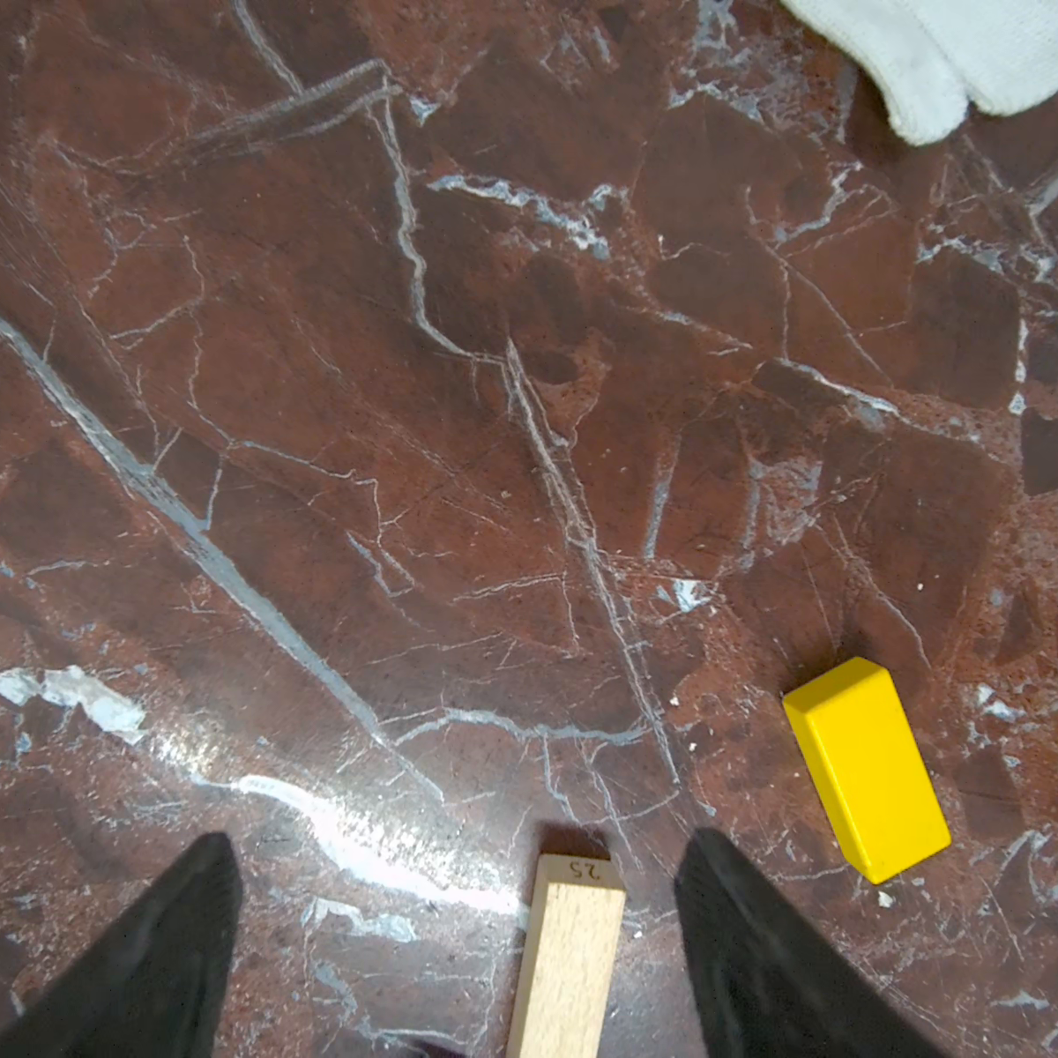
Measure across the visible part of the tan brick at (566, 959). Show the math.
Actual size: about 2.7 cm
Edge pixels: (523, 953), (612, 967)
Size in pixels = sqrt((612 - 523)^2 + (967 - 953)^2) = 90 px
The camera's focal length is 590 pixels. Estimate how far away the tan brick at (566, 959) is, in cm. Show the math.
Depth = focal length * actual size / size in pixels = 590 * 2.7 / 90 = 17.7 cm
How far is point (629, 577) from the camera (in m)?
0.19
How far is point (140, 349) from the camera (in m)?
0.17
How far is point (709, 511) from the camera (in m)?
0.19
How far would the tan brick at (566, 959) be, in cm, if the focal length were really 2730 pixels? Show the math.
Depth = focal length * actual size / size in pixels = 2730 * 2.7 / 90 = 81.9 cm
